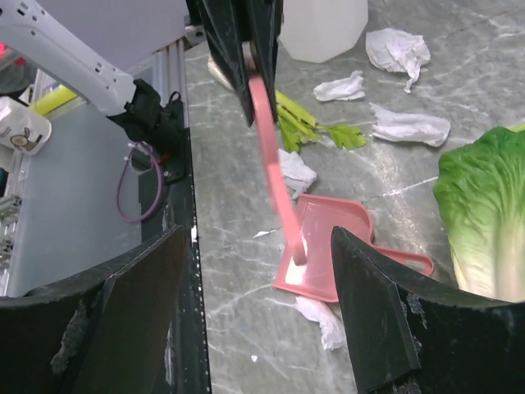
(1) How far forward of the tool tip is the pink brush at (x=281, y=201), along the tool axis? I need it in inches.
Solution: 1.6 inches
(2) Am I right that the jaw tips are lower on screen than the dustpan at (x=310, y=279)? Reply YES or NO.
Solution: NO
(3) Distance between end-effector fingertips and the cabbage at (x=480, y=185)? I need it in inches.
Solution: 8.8 inches
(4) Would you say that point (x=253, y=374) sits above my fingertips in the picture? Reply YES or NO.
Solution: NO
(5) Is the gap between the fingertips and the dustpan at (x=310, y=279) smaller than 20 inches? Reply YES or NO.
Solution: YES
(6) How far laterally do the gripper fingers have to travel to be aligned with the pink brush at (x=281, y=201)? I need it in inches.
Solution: 0.5 inches right
